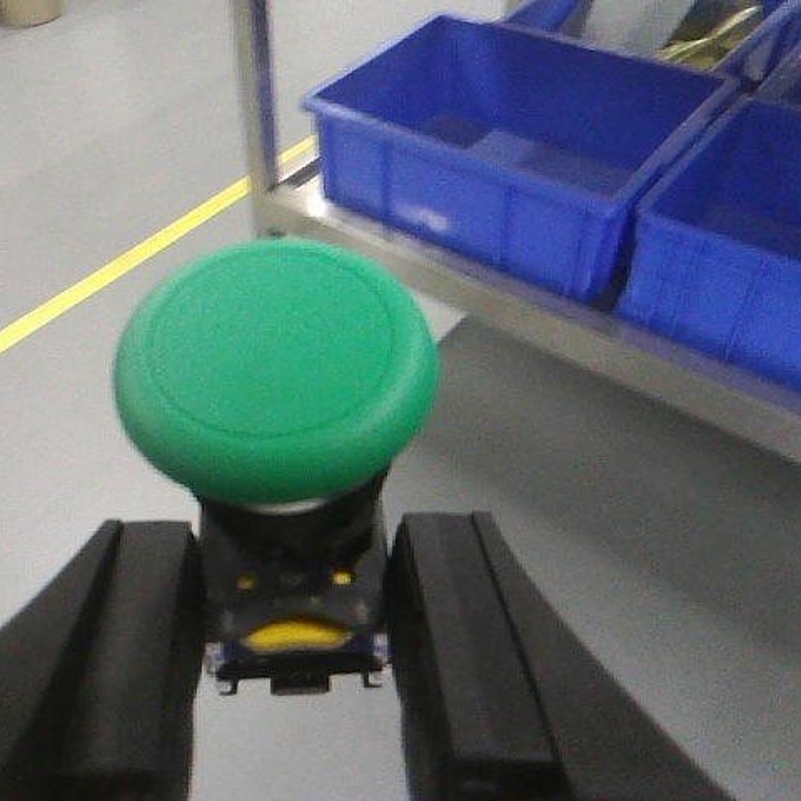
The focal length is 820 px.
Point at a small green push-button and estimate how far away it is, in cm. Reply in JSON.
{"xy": [276, 367], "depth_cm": 9.6}
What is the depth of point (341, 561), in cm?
10.9
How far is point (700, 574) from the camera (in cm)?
117.7
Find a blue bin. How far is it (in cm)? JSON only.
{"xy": [503, 142], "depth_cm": 131.4}
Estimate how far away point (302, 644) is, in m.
0.111
